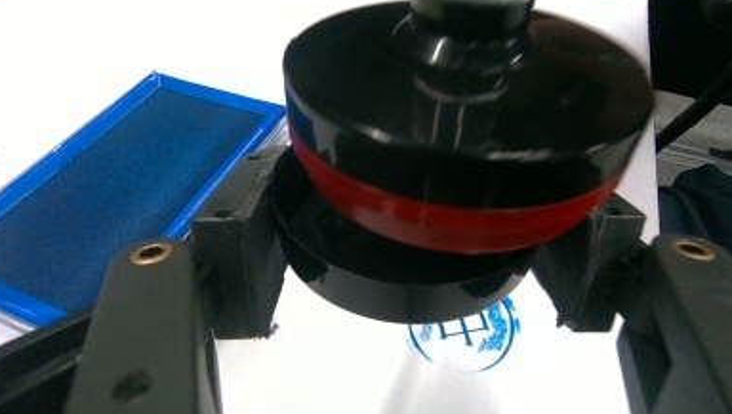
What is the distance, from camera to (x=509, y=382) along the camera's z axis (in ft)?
0.464

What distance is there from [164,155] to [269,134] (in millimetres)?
49

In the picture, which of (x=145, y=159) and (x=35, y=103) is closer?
(x=145, y=159)

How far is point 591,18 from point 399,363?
290 mm

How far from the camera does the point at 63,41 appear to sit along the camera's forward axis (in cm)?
28.6

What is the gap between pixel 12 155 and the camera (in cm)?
21.5

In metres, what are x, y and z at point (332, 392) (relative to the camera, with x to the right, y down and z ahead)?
(-0.011, 0.063, 0.141)

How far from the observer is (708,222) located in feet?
0.878

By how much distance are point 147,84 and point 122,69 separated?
0.058 meters

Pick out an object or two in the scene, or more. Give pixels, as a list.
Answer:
- shallow black cap [405, 287]
- red band [467, 226]

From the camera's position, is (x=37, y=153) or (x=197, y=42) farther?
(x=197, y=42)

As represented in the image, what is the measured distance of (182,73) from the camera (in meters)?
0.259

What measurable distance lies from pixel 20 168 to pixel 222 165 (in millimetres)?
107

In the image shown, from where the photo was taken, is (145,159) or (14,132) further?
(14,132)

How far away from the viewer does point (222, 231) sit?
0.069m

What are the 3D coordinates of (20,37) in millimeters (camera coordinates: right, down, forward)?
(-238, -117, 290)

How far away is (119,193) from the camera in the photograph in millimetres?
180

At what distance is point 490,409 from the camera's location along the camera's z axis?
136 mm
